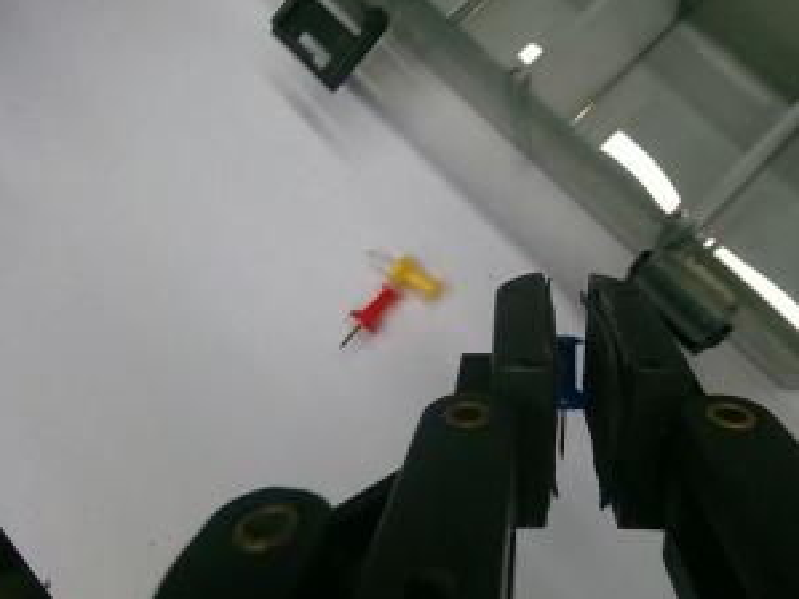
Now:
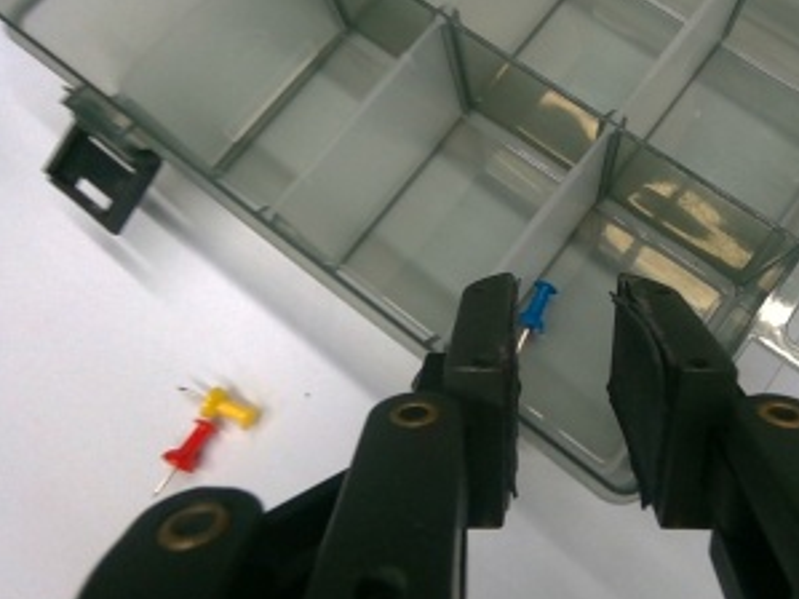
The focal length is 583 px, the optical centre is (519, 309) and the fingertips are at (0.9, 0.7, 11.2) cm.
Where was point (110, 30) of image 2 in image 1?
out of view
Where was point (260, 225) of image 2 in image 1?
[491, 94]
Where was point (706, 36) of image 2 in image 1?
out of view
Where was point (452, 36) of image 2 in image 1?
out of view
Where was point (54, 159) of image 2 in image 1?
[284, 8]
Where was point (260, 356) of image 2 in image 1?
[447, 233]
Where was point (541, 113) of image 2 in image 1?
[776, 17]
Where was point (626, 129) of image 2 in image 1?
out of view
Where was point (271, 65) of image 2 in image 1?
out of view
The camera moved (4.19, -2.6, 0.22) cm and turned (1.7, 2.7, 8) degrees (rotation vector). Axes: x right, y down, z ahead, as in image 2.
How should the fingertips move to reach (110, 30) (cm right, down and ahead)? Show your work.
Match in image 1: out of view, so can't triangulate
Depth by eye ≈ 16.3 cm
Right of the camera ≈ -11.6 cm
Down from the camera ≈ -7.9 cm
From the fingertips = (right, down, depth) − fingertips = (-11.6, -7.9, 16.3) − (0.9, 0.7, 11.2) = (-12.5, -8.6, 5.1) cm
Is that point where the fingertips would close? no
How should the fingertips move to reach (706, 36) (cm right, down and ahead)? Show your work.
Match in image 1: out of view, so can't triangulate
Depth by eye ≈ 15.3 cm
Right of the camera = (x − centre x) × depth ÷ focal length = (706 − 519) × 15.3 ÷ 583 = 4.9 cm
Down from the camera = (y − centre y) × depth ÷ focal length = (36 − 309) × 15.3 ÷ 583 = -7.2 cm
From the fingertips = (right, down, depth) − fingertips = (4.9, -7.2, 15.3) − (0.9, 0.7, 11.2) = (4.0, -7.9, 4.1) cm
Is that point where the fingertips would close? no
